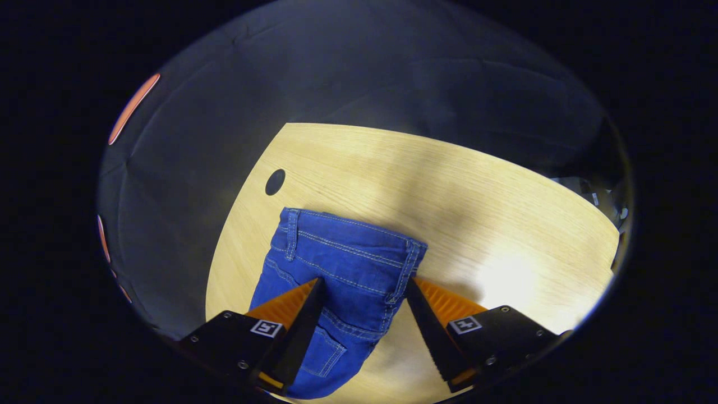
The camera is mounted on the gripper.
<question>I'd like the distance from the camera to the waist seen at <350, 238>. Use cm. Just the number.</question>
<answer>15.0</answer>
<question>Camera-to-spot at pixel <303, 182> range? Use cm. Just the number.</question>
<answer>25.2</answer>
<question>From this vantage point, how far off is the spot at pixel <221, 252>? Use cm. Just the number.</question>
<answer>31.1</answer>
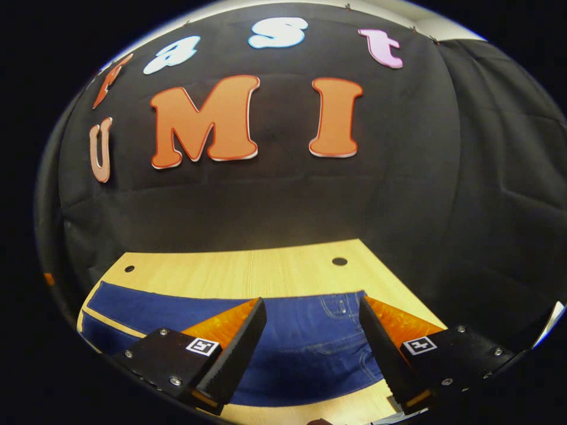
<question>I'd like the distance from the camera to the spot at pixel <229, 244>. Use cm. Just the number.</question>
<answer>62.6</answer>
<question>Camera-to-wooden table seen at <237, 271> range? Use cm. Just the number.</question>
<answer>58.7</answer>
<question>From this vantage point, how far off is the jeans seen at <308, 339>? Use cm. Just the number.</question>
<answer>30.5</answer>
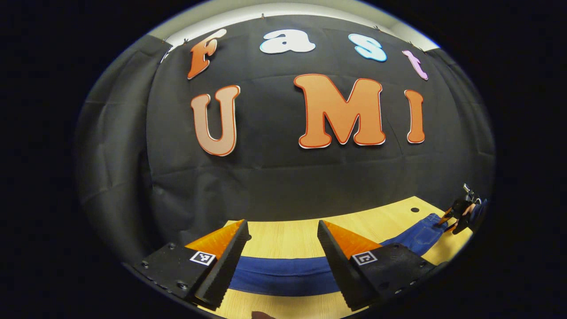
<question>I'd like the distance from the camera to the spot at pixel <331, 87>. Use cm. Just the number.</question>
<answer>46.1</answer>
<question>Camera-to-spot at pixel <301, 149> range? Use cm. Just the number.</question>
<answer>54.1</answer>
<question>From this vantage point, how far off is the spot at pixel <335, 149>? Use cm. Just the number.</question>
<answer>53.6</answer>
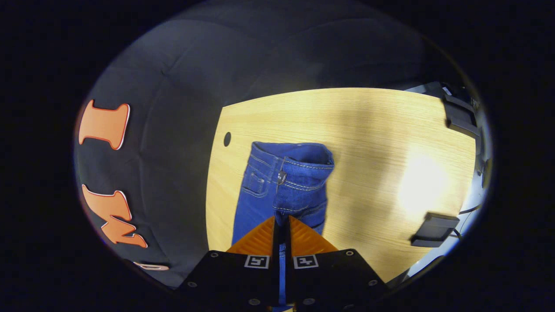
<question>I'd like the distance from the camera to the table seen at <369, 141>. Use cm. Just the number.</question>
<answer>16.4</answer>
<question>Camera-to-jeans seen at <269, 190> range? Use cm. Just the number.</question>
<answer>27.6</answer>
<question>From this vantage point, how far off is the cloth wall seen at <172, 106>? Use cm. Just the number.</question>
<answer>37.0</answer>
